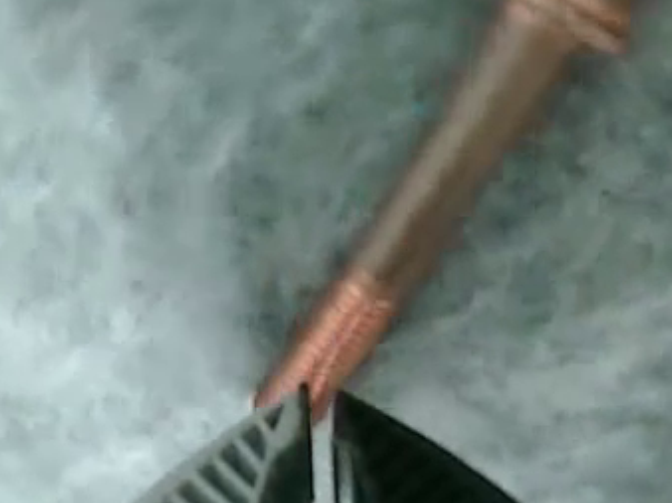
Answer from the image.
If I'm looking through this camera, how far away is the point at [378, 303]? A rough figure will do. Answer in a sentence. The camera sees the point at [378, 303] at a depth of 12 cm.
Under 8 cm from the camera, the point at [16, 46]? no
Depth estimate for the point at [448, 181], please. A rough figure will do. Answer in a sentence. Along the camera's viewing axis, the point at [448, 181] is 12 cm out.
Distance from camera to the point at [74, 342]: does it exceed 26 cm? no
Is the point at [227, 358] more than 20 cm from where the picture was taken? no
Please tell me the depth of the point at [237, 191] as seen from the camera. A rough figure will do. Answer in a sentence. The point at [237, 191] sits 12 cm from the camera.
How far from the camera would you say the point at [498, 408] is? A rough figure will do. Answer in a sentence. The camera is separated from the point at [498, 408] by 13 cm.
